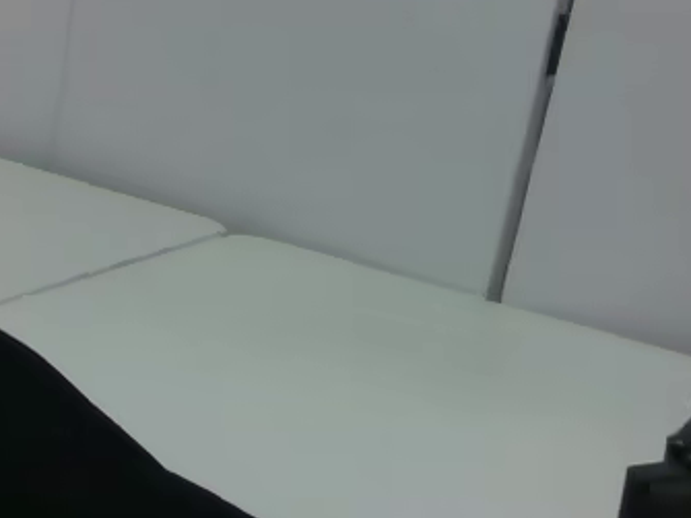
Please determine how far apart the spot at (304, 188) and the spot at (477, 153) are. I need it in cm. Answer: 13.1 cm
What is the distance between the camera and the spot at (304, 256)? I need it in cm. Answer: 90.5 cm
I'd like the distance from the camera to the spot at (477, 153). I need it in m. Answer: 0.878 m
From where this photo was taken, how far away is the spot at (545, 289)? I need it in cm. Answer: 87.7 cm
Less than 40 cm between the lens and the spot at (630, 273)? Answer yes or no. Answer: No
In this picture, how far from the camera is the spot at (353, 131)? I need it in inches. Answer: 35.7 in
